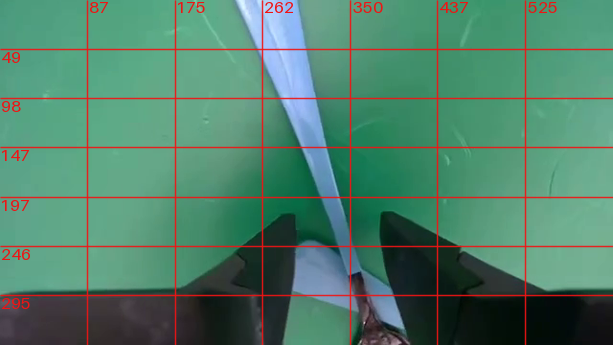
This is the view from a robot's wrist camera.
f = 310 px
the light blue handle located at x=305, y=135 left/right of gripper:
left
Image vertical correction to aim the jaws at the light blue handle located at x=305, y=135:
up
